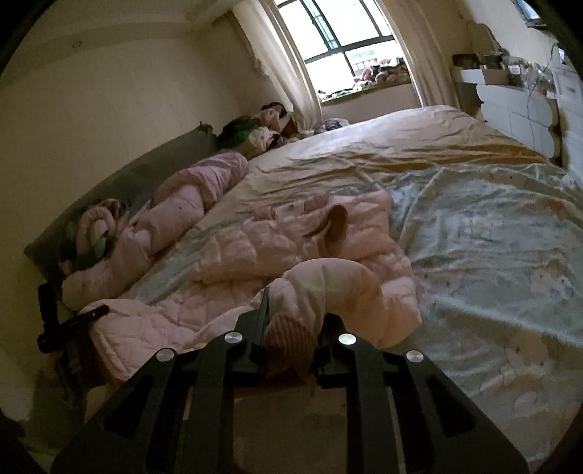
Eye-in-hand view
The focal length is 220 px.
Using depth, how far is the jacket at pixel (255, 248) from the spot at (179, 112)?
(1) 2.383 metres (2) 4.705 metres
Answer:
1
Using depth, how far is the spot at (274, 144) from the spot at (383, 397)?
(1) 2.290 metres (2) 1.166 metres
Answer:
1
Using depth, how far is the spot at (347, 239) from the spot at (401, 63)?
(1) 2.724 metres (2) 5.255 metres
Answer:
1
